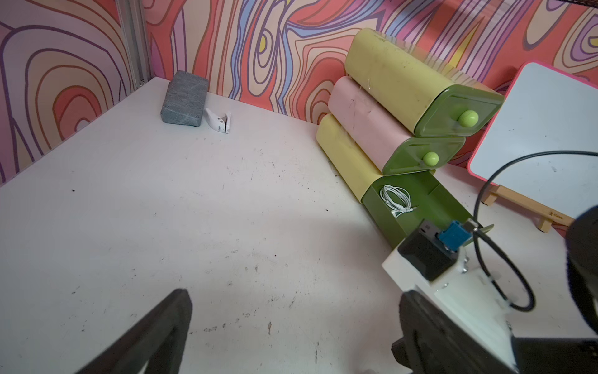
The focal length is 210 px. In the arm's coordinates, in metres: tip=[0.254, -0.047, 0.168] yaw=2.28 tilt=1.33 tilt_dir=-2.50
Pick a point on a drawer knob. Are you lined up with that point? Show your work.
Drawer knob: pixel (468, 118)
Going straight down, the gripper lands at: (250, 372)
Gap right in the image ≈ 0.241 m
Gap up in the image ≈ 0.246 m
Image right, in the arm's axes = (cos(yaw), sin(yaw)) = (cos(2.28), sin(2.28)) = (-0.651, 0.759)
Image up, in the arm's axes = (-sin(yaw), cos(yaw)) = (-0.759, -0.651)
Move = gap right × image right + gap up × image up = 0.241 × (-0.651, 0.759) + 0.246 × (-0.759, -0.651) = (-0.344, 0.023) m
Target = tip + move = (0.254, -0.047) + (-0.344, 0.023) = (-0.090, -0.024) m
Length of the move = √((-0.344)² + 0.023²) = 0.345 m
Lined up (within 0.02 m)? 0.345 ≥ 0.02, so no
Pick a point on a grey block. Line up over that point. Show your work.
Grey block: pixel (183, 104)
Going straight down, the gripper lands at: (250, 372)
Gap right in the image ≈ -0.199 m
Gap up in the image ≈ 0.358 m
Image right, in the arm's axes = (cos(yaw), sin(yaw)) = (cos(2.28), sin(2.28)) = (-0.651, 0.759)
Image up, in the arm's axes = (-sin(yaw), cos(yaw)) = (-0.759, -0.651)
Move = gap right × image right + gap up × image up = -0.199 × (-0.651, 0.759) + 0.358 × (-0.759, -0.651) = (-0.142, -0.384) m
Target = tip + move = (0.254, -0.047) + (-0.142, -0.384) = (0.112, -0.431) m
Length of the move = √((-0.142)² + (-0.384)²) = 0.409 m
Already lined up (within 0.02 m)? 0.409 ≥ 0.02, so no
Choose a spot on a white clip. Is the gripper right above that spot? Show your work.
White clip: pixel (219, 123)
Going straight down, the gripper lands at: (250, 372)
Gap right in the image ≈ -0.129 m
Gap up in the image ≈ 0.347 m
Image right, in the arm's axes = (cos(yaw), sin(yaw)) = (cos(2.28), sin(2.28)) = (-0.651, 0.759)
Image up, in the arm's axes = (-sin(yaw), cos(yaw)) = (-0.759, -0.651)
Move = gap right × image right + gap up × image up = -0.129 × (-0.651, 0.759) + 0.347 × (-0.759, -0.651) = (-0.179, -0.324) m
Target = tip + move = (0.254, -0.047) + (-0.179, -0.324) = (0.075, -0.371) m
Length of the move = √((-0.179)² + (-0.324)²) = 0.370 m
Lined up (within 0.02 m)? 0.370 ≥ 0.02, so no
